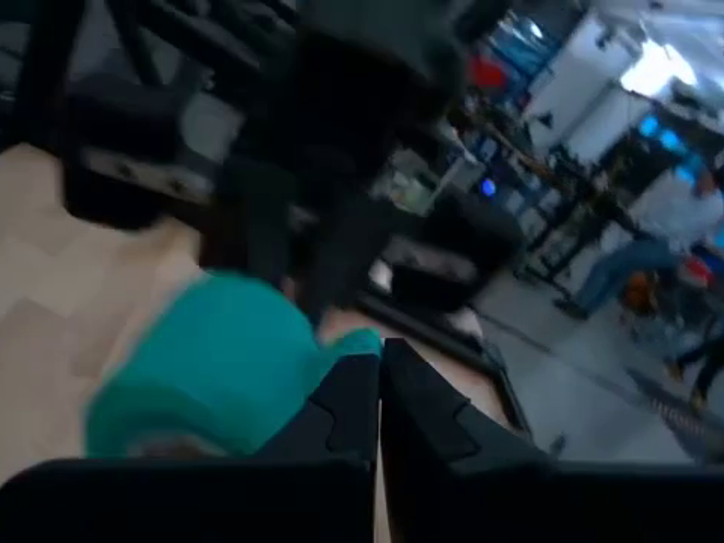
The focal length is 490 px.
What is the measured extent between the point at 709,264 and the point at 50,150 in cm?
540.2

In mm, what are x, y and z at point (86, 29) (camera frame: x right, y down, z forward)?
(-303, -266, 515)

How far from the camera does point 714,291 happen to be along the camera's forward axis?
4.718 m

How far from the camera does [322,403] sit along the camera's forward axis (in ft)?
0.238

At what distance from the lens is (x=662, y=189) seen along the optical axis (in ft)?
14.175

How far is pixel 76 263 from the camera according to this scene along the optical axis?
452 millimetres

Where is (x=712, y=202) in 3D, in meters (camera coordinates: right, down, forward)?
(2.863, -0.561, 4.234)

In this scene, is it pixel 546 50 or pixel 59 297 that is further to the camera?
pixel 546 50

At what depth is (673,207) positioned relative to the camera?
4322 mm

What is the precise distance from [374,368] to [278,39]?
3.243 feet

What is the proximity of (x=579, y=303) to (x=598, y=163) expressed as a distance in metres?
1.298

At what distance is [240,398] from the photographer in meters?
0.112

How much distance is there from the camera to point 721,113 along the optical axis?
4521 millimetres

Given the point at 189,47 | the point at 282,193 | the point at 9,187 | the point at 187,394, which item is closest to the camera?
the point at 187,394

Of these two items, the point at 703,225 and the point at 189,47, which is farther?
the point at 703,225

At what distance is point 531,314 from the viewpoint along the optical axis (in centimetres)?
409.0

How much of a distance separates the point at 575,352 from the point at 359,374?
427.6 centimetres

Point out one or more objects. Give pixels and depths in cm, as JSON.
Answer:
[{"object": "roll", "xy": [207, 383], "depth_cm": 11.2}]
